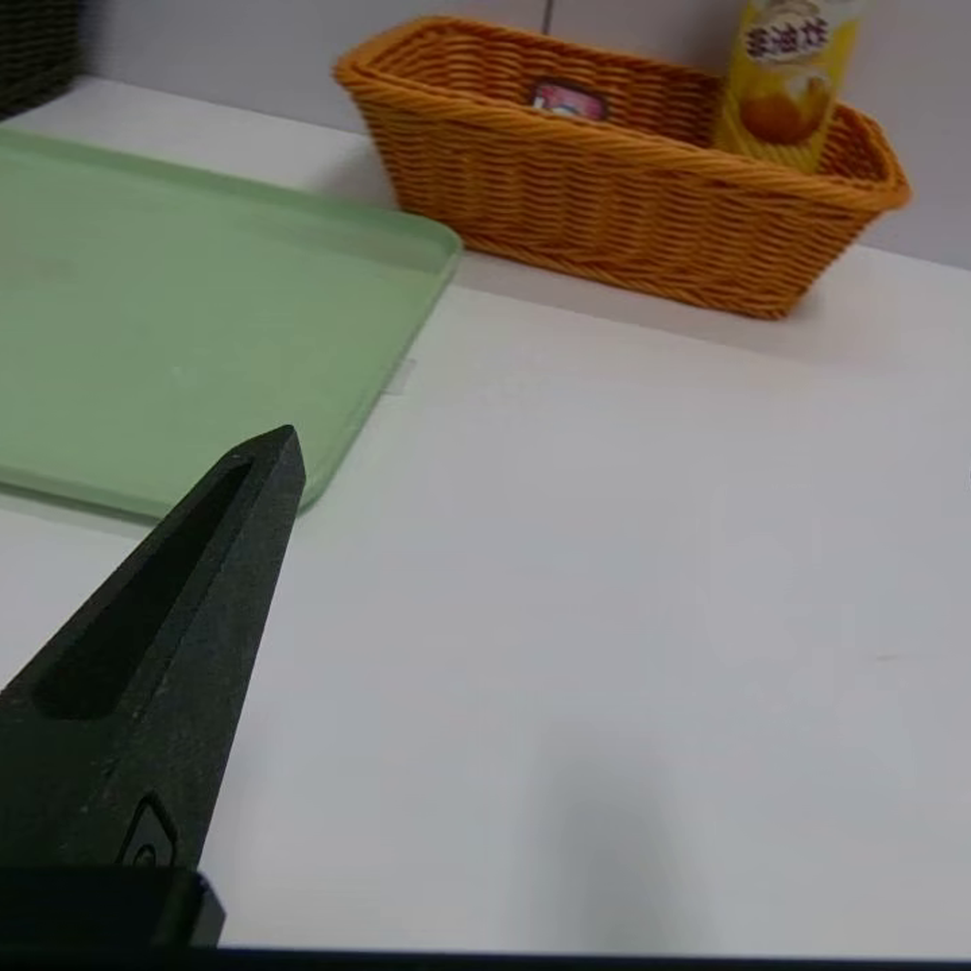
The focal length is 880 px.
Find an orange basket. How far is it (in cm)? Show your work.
Location: (603, 200)
Opposite edges: (359, 107), (863, 227)
Span in pixels = √((863 − 359)² + (227 − 107)²) = 518 px
Actual span ≈ 25.2 cm
Distance = focal length × actual span ÷ span in pixels = 880 × 25.2 ÷ 518 = 42.8 cm
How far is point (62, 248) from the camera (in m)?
0.408
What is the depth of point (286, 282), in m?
0.418
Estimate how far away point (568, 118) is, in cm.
41.0
